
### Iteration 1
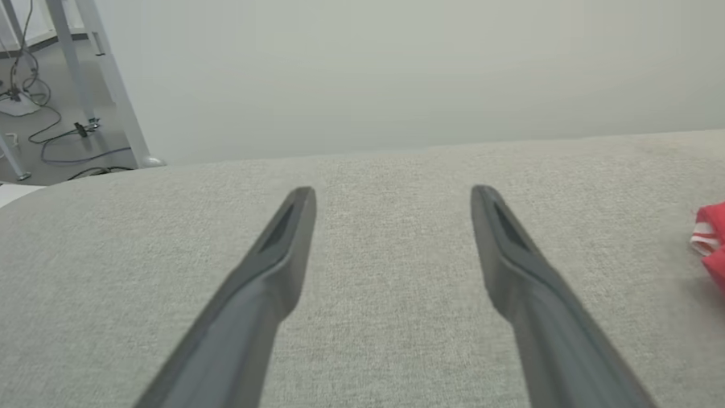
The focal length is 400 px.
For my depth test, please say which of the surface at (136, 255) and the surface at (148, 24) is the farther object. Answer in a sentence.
Between the surface at (148, 24) and the surface at (136, 255), the one that lies farther from the camera is the surface at (148, 24).

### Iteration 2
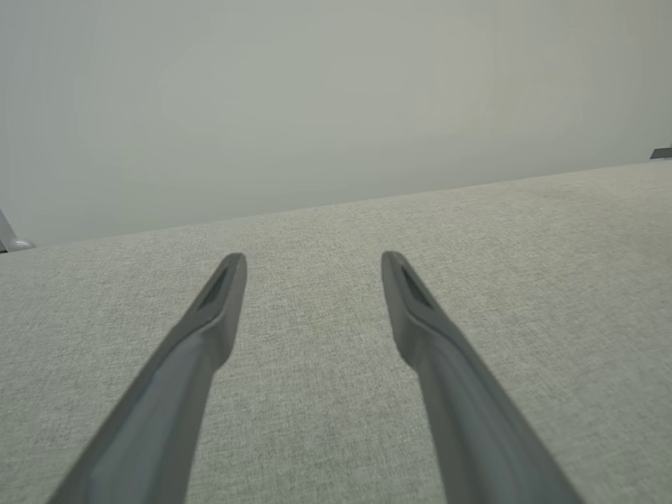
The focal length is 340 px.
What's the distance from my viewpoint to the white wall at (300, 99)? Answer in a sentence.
The range from the camera to the white wall at (300, 99) is 472 millimeters.
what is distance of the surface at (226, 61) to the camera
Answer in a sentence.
The distance between the lens and the surface at (226, 61) is 425 millimeters.
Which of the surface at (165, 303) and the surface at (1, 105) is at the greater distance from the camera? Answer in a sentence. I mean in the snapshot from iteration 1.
Of the surface at (165, 303) and the surface at (1, 105), the more remote from the camera is the surface at (1, 105).
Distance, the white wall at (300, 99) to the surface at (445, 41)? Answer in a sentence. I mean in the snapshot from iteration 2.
The Euclidean distance from the white wall at (300, 99) to the surface at (445, 41) measures 213 millimeters.
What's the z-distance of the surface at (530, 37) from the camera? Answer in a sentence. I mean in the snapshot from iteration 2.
The estimated depth of the surface at (530, 37) from the camera is 493 millimeters.
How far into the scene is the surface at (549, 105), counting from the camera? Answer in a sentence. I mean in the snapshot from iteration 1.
The z-distance from the camera to the surface at (549, 105) is 620 millimeters.
